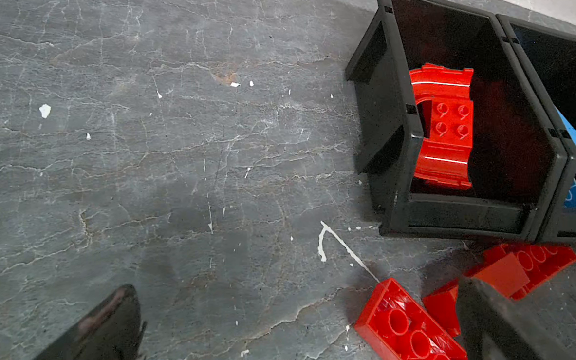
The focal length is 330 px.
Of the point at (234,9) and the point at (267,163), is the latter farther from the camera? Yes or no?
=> No
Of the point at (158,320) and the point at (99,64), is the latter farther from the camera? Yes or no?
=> Yes
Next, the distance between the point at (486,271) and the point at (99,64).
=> 30.6 cm
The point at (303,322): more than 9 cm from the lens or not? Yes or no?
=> Yes
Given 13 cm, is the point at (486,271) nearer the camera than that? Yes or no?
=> No
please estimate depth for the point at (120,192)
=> 21.5 cm
